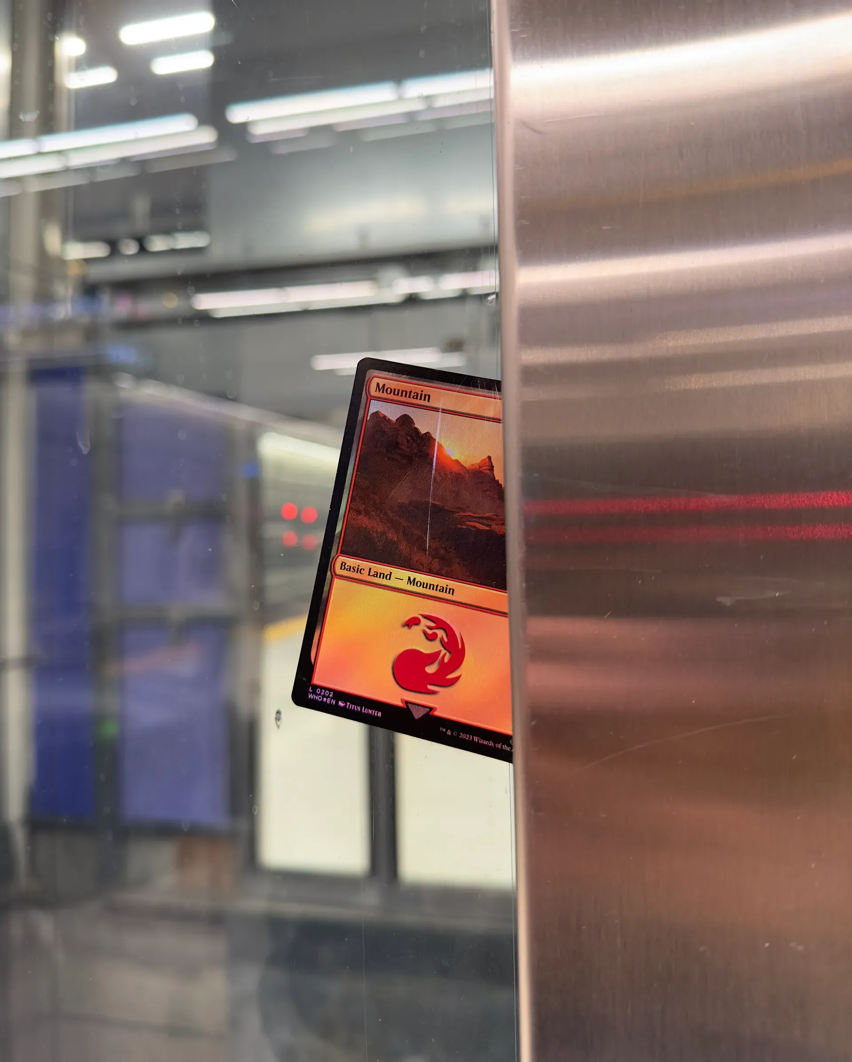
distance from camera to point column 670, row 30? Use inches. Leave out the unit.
5.8
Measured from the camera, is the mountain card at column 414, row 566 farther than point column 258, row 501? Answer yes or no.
no
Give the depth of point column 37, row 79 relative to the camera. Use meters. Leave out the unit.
0.292
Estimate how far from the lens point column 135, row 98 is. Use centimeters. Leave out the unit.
27.9
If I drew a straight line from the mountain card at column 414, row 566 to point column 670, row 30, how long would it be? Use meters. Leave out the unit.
0.124
